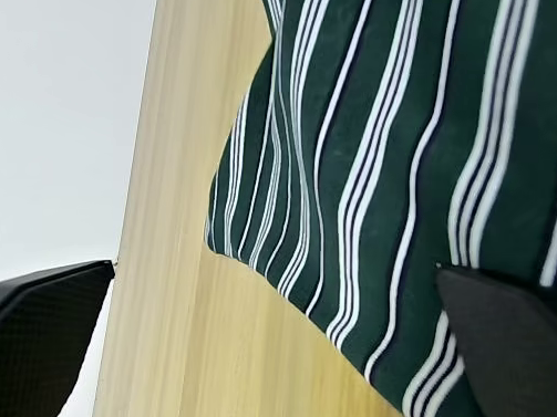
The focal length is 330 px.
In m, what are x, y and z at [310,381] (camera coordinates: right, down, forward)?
(0.014, 0.078, 0.145)

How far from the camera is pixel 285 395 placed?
0.157 metres

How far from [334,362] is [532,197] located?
0.298 ft

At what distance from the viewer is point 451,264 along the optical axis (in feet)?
0.330

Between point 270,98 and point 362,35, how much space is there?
84mm

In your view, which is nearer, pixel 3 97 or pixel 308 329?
pixel 308 329

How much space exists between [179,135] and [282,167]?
0.871 feet

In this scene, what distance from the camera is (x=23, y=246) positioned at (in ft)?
1.879

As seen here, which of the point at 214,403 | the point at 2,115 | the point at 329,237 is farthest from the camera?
the point at 2,115

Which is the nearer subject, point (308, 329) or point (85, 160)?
point (308, 329)

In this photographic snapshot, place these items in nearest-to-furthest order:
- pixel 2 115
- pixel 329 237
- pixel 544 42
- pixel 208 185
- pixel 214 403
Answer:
pixel 544 42
pixel 329 237
pixel 214 403
pixel 208 185
pixel 2 115

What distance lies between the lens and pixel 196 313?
271mm

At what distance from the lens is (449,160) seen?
10.8 centimetres

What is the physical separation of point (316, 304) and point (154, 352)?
0.909ft

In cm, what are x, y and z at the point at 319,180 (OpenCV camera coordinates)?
(1.9, -1.3, 15.8)

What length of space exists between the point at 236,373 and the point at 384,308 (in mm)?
124

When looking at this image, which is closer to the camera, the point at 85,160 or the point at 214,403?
the point at 214,403

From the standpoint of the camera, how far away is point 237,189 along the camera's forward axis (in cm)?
24.5

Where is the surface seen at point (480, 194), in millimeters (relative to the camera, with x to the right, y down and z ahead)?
(56, -4, 98)

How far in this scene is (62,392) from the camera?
0.066 meters

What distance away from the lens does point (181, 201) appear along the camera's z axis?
0.366 metres

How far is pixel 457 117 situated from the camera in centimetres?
10.8

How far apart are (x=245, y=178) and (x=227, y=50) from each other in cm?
15.4
